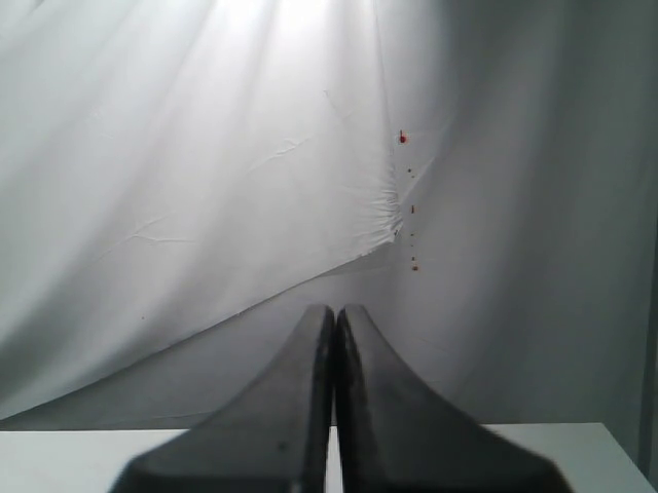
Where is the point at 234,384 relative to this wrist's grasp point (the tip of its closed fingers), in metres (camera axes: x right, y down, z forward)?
(-0.185, 0.277, 0.879)

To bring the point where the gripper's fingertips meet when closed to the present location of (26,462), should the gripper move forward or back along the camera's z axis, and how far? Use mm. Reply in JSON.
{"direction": "forward", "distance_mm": 536}

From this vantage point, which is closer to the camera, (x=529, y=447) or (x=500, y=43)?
(x=529, y=447)

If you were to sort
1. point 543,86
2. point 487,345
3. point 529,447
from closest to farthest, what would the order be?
point 529,447
point 543,86
point 487,345

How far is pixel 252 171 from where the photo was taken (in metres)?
0.922

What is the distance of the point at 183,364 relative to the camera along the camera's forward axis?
986 millimetres

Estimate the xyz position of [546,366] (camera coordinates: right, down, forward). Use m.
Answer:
(0.438, 0.281, 1.026)

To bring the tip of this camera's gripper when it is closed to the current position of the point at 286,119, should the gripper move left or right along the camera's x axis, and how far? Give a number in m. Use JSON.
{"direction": "left", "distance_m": 0.077}

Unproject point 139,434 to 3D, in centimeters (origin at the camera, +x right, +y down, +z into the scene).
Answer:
(-26.1, 28.9, 70.8)

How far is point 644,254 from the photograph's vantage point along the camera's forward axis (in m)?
1.002

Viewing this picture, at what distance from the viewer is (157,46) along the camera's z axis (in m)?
0.873

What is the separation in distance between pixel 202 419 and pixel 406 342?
43.1cm

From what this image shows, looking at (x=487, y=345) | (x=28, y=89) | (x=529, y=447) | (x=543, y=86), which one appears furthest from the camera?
(x=487, y=345)

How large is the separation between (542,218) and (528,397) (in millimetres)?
367

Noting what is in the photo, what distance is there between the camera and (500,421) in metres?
1.037

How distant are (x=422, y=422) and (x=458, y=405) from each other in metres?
1.043

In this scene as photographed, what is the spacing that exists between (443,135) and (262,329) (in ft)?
1.651

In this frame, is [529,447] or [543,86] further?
[543,86]

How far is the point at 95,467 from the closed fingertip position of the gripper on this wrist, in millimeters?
659

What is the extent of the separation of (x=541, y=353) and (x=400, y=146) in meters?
0.505

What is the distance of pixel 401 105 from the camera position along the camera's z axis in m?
0.923

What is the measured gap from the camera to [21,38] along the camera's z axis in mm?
852

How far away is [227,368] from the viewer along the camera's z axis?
3.254ft

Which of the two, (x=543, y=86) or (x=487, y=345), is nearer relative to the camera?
(x=543, y=86)

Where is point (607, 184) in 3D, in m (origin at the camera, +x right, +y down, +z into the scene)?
(0.532, -0.080, 0.976)

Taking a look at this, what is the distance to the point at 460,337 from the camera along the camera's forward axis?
100.4 centimetres

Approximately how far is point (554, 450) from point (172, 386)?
26.94 inches
